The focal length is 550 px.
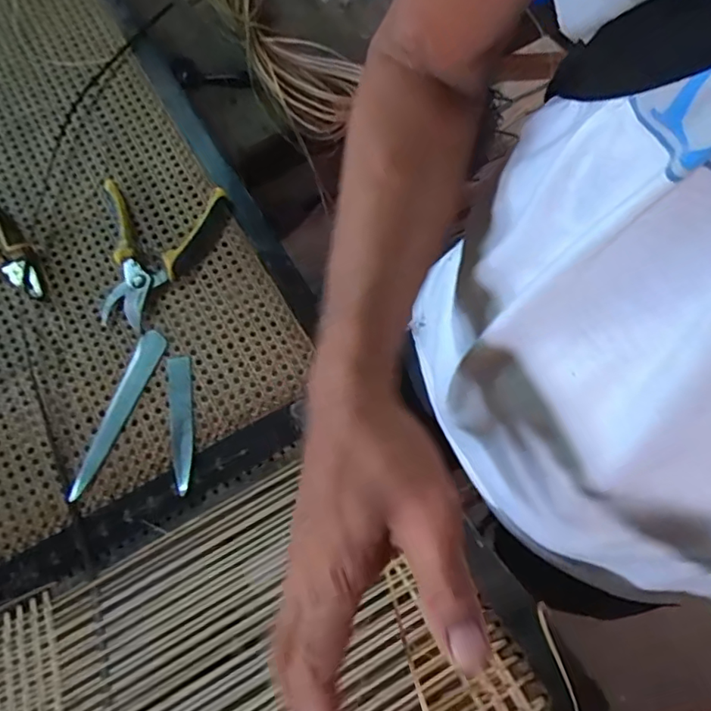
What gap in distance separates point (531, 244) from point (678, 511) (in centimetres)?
14.7

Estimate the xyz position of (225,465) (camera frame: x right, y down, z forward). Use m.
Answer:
(-0.131, 0.110, 0.552)

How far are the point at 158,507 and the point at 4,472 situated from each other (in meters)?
0.16

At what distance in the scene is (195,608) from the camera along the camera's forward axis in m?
0.48

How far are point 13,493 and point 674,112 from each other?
0.61 meters

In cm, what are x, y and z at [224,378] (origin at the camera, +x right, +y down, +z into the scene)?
(-13.8, 2.4, 58.0)

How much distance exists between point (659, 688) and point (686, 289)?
1255mm

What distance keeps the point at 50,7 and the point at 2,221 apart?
332mm

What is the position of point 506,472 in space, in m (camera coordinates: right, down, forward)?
(0.105, 0.081, 0.387)

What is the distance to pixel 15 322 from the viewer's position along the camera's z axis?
59.7cm

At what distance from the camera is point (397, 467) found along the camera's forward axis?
0.25 metres

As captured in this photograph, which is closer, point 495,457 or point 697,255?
point 697,255

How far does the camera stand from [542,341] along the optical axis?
0.915 feet

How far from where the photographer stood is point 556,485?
1.048ft

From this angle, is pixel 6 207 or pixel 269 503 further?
pixel 6 207

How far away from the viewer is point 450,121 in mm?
324

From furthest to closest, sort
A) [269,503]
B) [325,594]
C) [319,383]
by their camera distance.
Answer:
[269,503] → [319,383] → [325,594]

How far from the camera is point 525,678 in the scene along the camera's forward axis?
14.98 inches

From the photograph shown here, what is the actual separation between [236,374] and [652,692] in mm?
1110

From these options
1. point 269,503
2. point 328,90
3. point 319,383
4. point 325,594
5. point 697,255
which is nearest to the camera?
point 697,255

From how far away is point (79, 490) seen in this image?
0.54 m

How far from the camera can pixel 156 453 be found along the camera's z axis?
1.820 feet

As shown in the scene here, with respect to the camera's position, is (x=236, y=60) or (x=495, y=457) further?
(x=236, y=60)
